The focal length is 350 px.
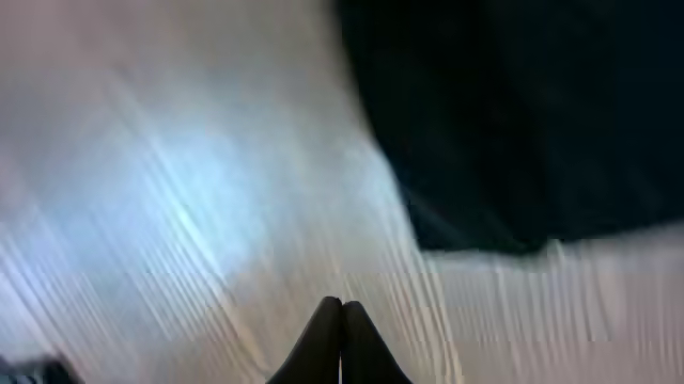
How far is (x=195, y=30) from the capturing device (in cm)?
21.7

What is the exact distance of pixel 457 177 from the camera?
0.232 meters

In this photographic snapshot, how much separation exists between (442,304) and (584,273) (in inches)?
4.02

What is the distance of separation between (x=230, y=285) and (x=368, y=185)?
141mm

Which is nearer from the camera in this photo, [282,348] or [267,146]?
[267,146]

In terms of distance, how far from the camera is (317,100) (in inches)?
8.84

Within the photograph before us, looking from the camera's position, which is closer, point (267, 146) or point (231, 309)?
point (267, 146)

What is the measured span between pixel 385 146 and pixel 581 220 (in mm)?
143

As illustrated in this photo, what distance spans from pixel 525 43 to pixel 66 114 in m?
0.309

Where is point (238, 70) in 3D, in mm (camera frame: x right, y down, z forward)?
(-68, -79, 223)

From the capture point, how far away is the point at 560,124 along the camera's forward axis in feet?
0.703

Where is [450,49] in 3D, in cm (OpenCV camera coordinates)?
(6.3, -8.6, 20.6)

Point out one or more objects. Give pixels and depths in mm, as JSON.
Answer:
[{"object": "dark mass", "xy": [513, 107], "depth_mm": 214}]

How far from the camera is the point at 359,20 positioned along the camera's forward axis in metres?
0.206

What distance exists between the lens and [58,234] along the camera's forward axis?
0.924 feet

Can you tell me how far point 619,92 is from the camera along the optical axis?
20.5cm

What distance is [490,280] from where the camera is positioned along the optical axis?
0.840 ft
